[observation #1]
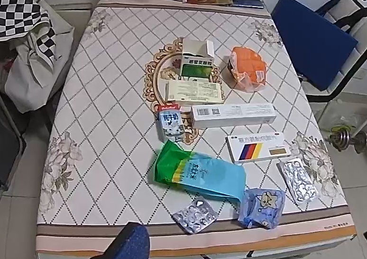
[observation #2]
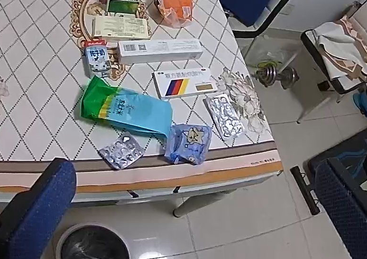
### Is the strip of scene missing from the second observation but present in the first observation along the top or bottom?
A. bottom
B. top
B. top

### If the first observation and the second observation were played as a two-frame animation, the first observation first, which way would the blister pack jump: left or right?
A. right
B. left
B. left

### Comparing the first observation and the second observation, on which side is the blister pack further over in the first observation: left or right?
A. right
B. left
A. right

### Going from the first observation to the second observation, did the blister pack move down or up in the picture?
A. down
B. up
B. up

